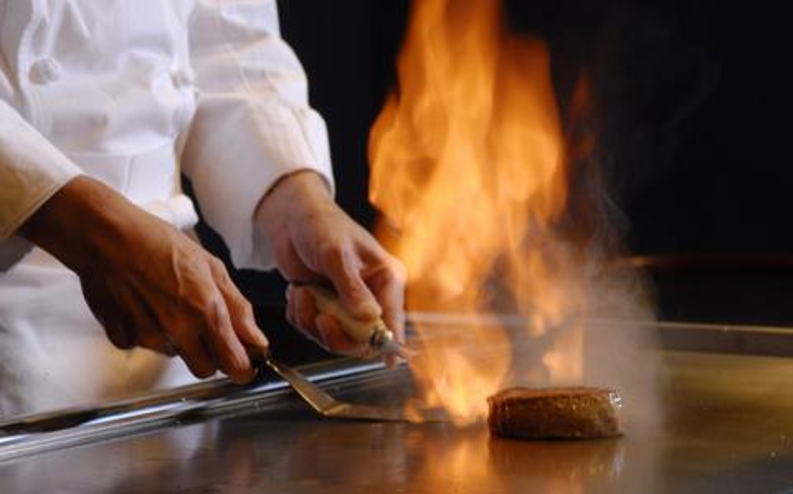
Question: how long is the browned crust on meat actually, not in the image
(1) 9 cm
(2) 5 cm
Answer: 1

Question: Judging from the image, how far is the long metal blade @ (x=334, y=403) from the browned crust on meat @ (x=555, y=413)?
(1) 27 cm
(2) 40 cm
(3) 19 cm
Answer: 3

